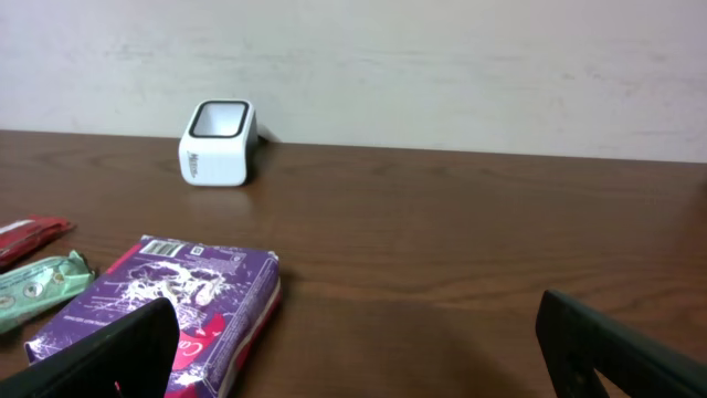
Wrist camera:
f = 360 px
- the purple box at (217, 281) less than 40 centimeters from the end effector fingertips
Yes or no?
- Yes
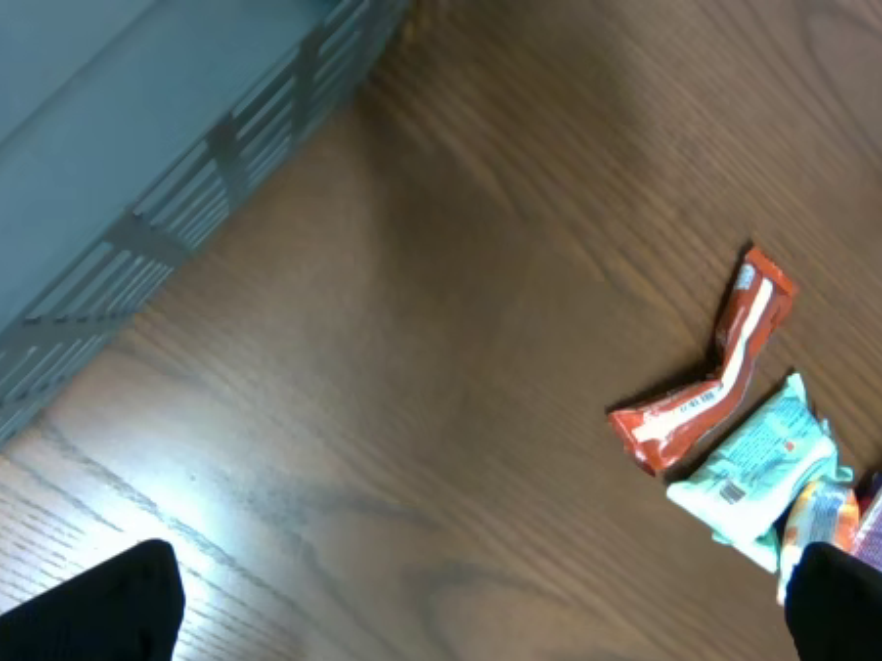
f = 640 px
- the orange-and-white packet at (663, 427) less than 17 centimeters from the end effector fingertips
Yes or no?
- No
